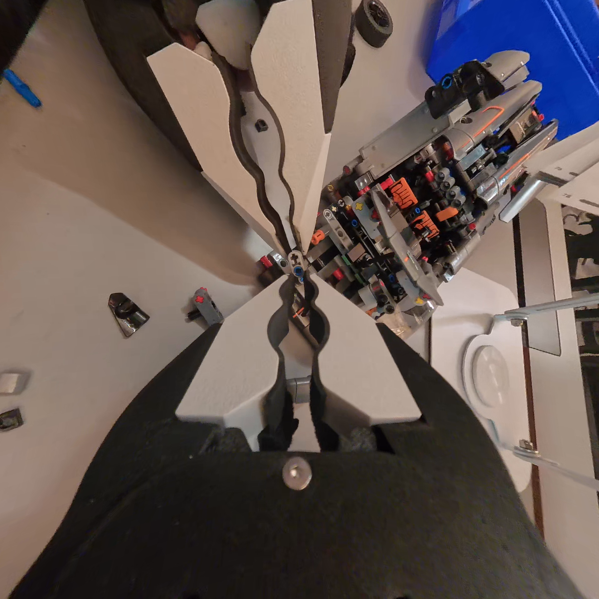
how far away is the spot at (397, 358) from the spot at (164, 190)
(Unit: cm) A rough figure will do. Say it as you would aloud.
Answer: Sixteen centimetres.
in the picture how much farther away the spot at (24, 267) is than the spot at (253, 433)
(Unit: cm) A rough figure will do. Say it as you would aloud.
Answer: Five centimetres.
i need the depth for the spot at (397, 358)
(Unit: cm) A rough figure will do. Say it as you would aloud.
Answer: Eight centimetres.
I want to know how far the spot at (551, 66) is from the camera. (Unit: cm) A rough figure will do. Say it as you would aloud.
Answer: Twenty-seven centimetres.
Quick sanity check: the spot at (164, 190) more than 30 centimetres out from the camera?
Answer: No.
what is distance of the spot at (350, 395) to the camera
(Unit: cm) A rough figure will do. Say it as you would aloud.
Answer: Seven centimetres.
Distance of the spot at (551, 66) relative to the spot at (95, 186) in cm? A rough figure will do. Say it as you would aloud.
Answer: Forty-five centimetres.
